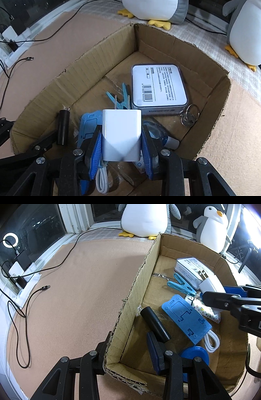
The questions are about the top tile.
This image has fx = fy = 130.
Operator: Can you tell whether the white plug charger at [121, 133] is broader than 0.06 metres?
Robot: No
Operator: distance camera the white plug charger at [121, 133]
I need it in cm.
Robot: Roughly 10.5 centimetres from the viewpoint.
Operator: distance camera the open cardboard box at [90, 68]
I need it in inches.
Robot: The open cardboard box at [90, 68] sits about 7.0 inches away.
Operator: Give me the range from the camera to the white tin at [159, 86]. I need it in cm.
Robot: Roughly 14.9 centimetres.
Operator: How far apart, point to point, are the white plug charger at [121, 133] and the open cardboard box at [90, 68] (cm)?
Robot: I get 11.2 centimetres.
